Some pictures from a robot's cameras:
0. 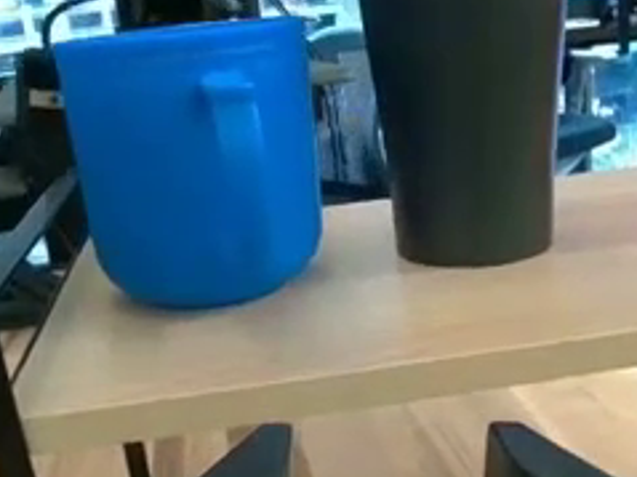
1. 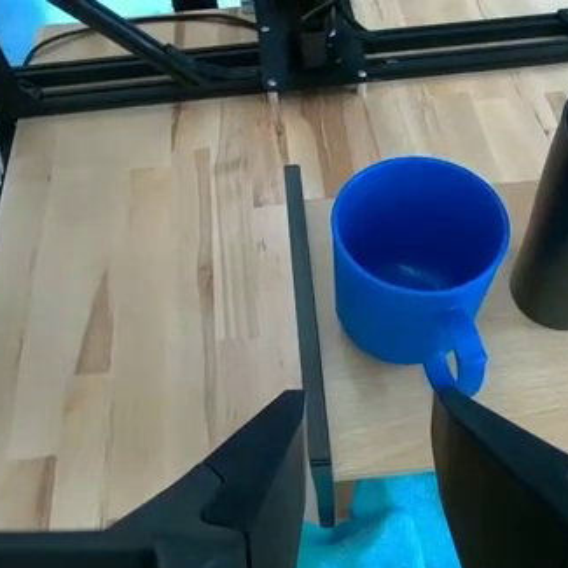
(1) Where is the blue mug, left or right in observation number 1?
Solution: Right
